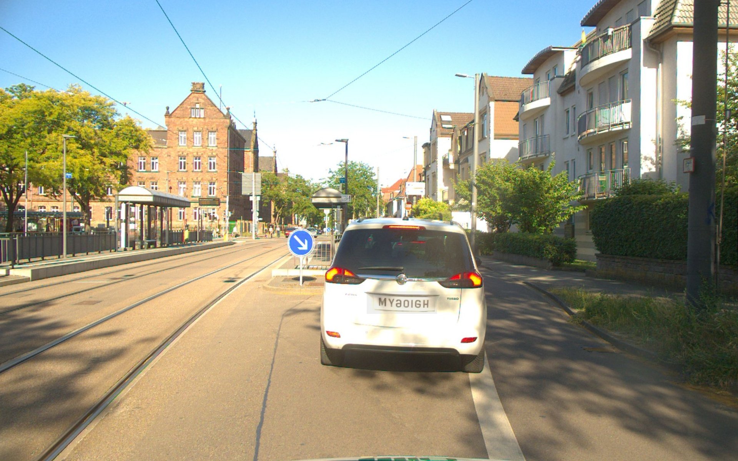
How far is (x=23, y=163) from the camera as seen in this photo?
167ft

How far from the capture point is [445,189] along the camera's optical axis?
220 feet

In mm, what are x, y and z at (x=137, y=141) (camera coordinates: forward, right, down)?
(56994, -21805, -7483)

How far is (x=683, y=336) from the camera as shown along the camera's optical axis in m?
7.88

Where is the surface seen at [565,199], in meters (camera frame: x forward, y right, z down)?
(27.86, 8.54, -1.16)

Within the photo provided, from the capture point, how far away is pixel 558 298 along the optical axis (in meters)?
14.4

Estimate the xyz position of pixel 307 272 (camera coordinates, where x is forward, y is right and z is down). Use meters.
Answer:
(17.71, -1.94, 1.25)

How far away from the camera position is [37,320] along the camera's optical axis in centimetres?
1018

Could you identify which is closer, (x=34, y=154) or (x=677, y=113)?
(x=677, y=113)

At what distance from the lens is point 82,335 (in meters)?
8.86

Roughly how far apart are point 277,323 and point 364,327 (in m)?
3.99

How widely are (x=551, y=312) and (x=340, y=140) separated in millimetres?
14950

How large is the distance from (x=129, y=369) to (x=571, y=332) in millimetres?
6572

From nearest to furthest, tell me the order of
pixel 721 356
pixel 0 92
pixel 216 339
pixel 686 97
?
pixel 721 356
pixel 216 339
pixel 686 97
pixel 0 92

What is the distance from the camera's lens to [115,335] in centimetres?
888

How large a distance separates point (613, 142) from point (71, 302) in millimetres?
23097

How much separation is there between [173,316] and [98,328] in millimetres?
1454

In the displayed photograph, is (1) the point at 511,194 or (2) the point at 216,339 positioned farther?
(1) the point at 511,194

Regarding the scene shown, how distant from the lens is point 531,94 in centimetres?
3696

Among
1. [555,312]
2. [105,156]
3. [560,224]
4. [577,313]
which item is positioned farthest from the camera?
[105,156]

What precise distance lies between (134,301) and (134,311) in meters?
1.52

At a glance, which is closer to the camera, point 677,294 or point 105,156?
point 677,294

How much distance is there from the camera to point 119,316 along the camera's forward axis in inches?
429
